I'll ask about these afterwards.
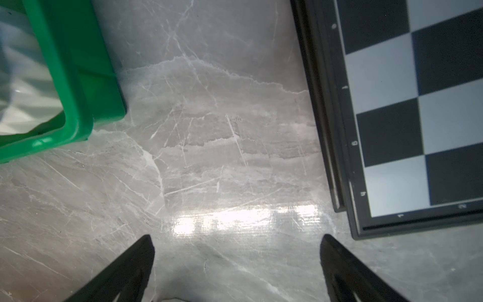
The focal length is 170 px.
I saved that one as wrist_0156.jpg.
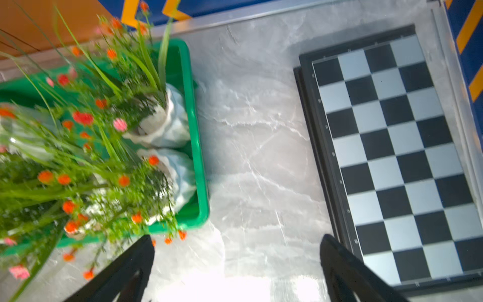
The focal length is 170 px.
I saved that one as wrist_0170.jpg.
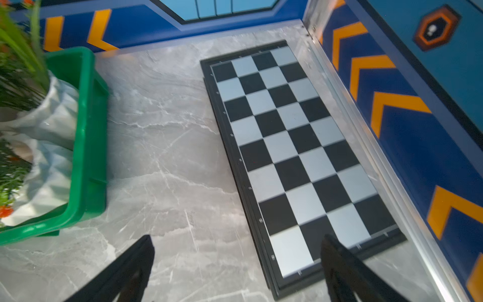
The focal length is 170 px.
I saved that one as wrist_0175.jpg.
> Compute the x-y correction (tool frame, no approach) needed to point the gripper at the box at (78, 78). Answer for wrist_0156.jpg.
Left: 11.7 cm, then up: 7.5 cm.
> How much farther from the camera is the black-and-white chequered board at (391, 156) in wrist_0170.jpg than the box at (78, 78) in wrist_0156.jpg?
9.7 cm.
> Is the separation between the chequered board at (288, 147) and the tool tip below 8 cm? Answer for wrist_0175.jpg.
No.
